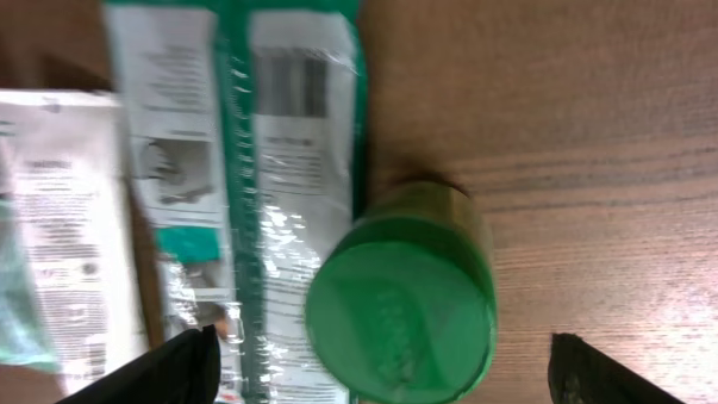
**Question:** How far must I push the gripper forward so the fingertips line up with the barcode at pixel (288, 69)? Tell me briefly.
**Answer:** Around 11.7 cm forward.

**Question:** From fingertips to the pale green plastic packet at pixel (267, 105), what's the distance? Tell me briefly.
**Answer:** 13.4 cm from the fingertips.

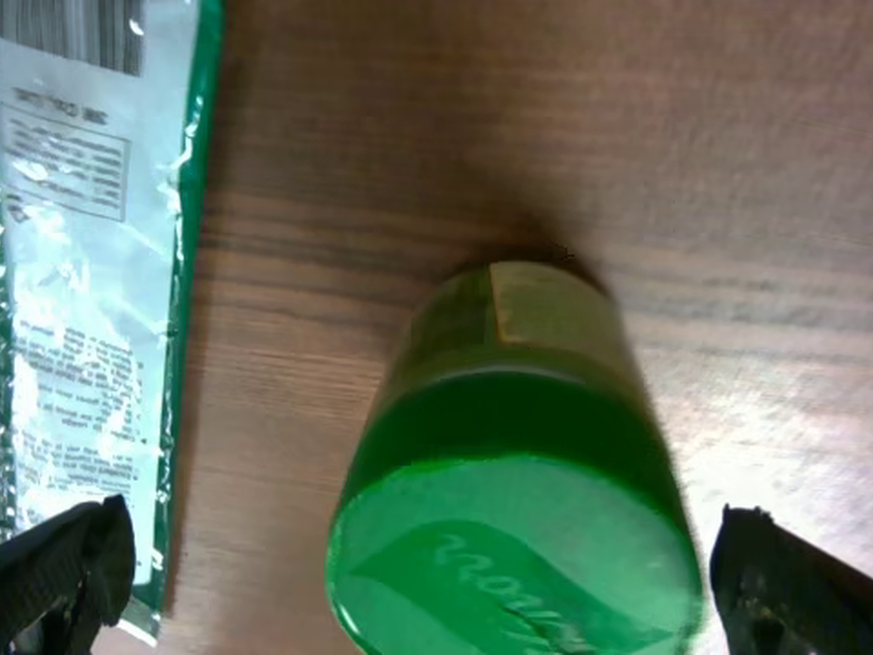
**Question:** How far must I push the gripper forward so the fingertips line up with the barcode? Tell me briefly.
**Answer:** Around 7.9 cm forward.

**Question:** From fingertips to the pale green packet, what's the distance? Tell me briefly.
**Answer:** 14.0 cm from the fingertips.

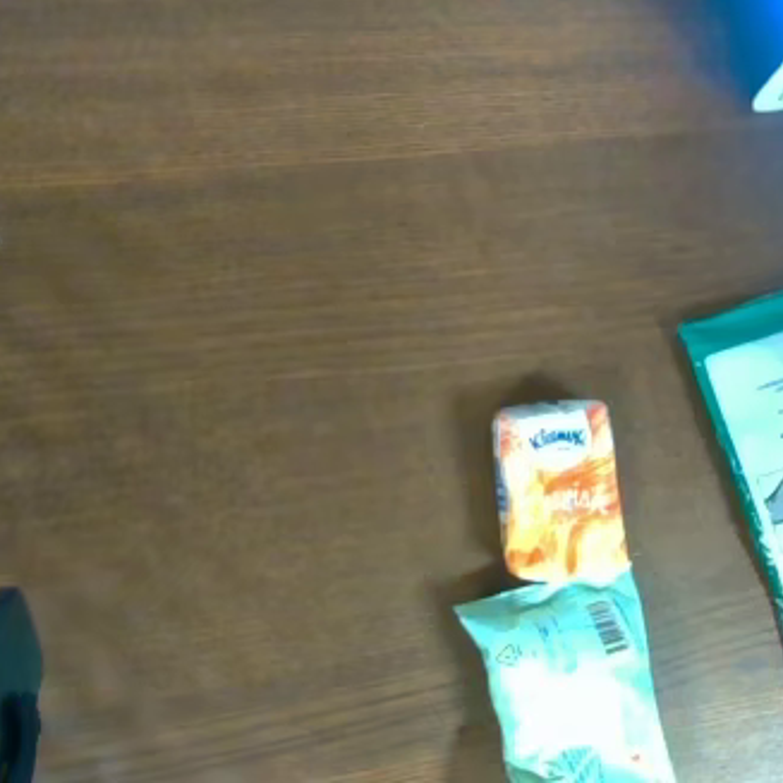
**Question:** How far must I push the gripper forward so the fingertips line up with the orange packet at pixel (554, 446)? Tell me briefly.
**Answer:** Around 22.3 cm forward.

**Question:** From fingertips to the pale green packet at pixel (559, 635), what's the distance? Tell me briefly.
**Answer:** 26.2 cm from the fingertips.

